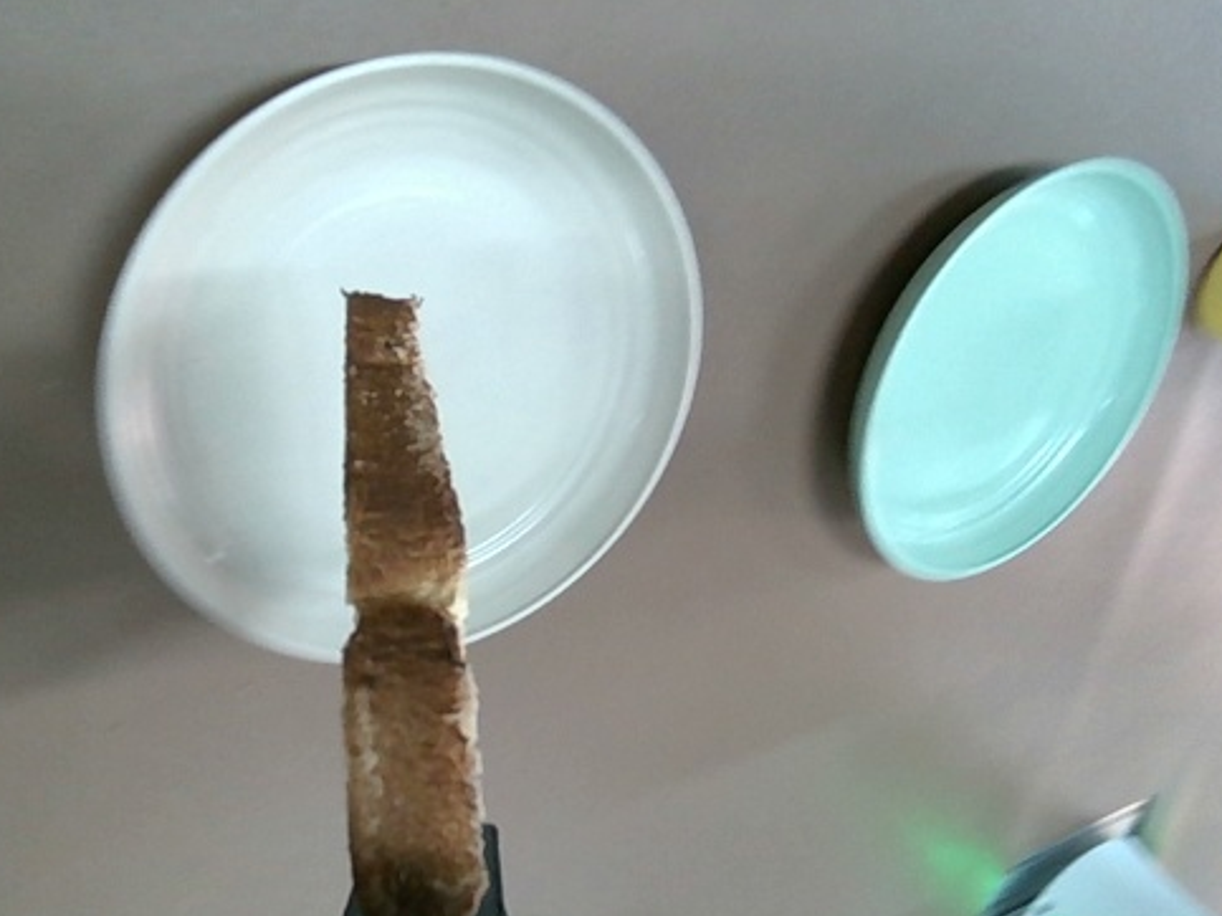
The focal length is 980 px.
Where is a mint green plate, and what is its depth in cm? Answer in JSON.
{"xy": [1023, 355], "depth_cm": 46.5}
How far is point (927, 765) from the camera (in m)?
0.612
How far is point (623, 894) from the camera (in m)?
0.525
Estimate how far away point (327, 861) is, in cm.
41.7
